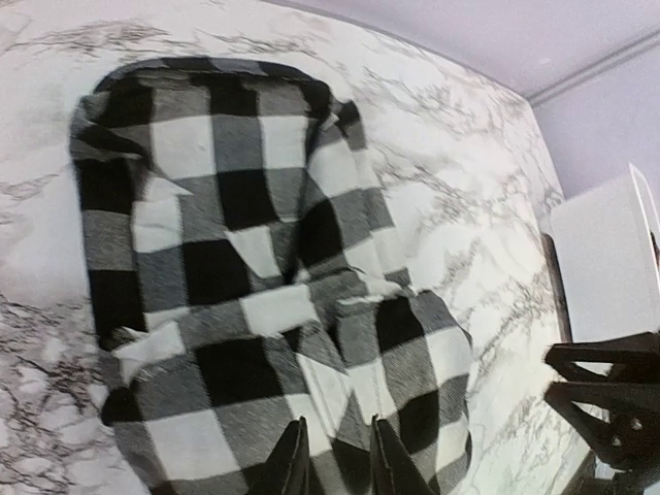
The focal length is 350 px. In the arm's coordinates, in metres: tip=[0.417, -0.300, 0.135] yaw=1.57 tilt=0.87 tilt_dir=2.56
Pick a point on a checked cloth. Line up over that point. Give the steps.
Checked cloth: at (255, 304)
Spot straight below the gripper: (246, 396)
Gap right in the image ≈ 0.006 m
Gap up in the image ≈ 0.049 m
Image right, in the arm's axes = (cos(yaw), sin(yaw)) = (cos(1.57), sin(1.57)) = (0.001, 1.000)
Image up, in the arm's axes = (-sin(yaw), cos(yaw)) = (-1.000, 0.001)
Move = gap right × image right + gap up × image up = 0.006 × (0.001, 1.000) + 0.049 × (-1.000, 0.001) = (-0.049, 0.006) m
Goal = tip + move = (0.417, -0.300) + (-0.049, 0.006) = (0.368, -0.294) m
Length of the move = √((-0.049)² + 0.006²) = 0.049 m
Lined up to begin with (within 0.02 m)? 0.049 ≥ 0.02, so no
